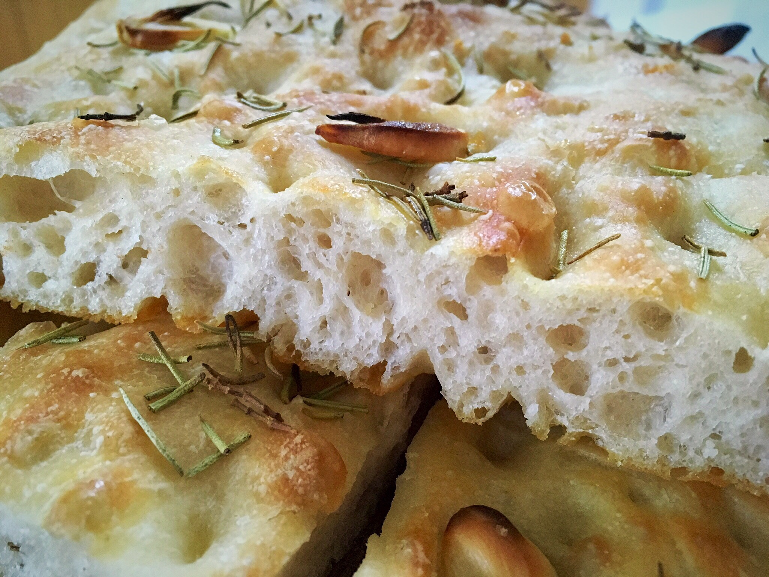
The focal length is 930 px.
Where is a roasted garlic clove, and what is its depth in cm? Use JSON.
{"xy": [400, 139], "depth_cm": 17.1}
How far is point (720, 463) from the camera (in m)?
0.153
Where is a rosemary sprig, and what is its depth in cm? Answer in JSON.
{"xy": [672, 49], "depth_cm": 24.2}
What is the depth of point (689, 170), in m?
0.178
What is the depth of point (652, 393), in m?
0.151
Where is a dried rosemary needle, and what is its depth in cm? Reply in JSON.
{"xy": [151, 433], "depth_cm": 15.3}
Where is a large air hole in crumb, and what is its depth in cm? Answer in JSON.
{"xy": [196, 267], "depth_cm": 17.3}
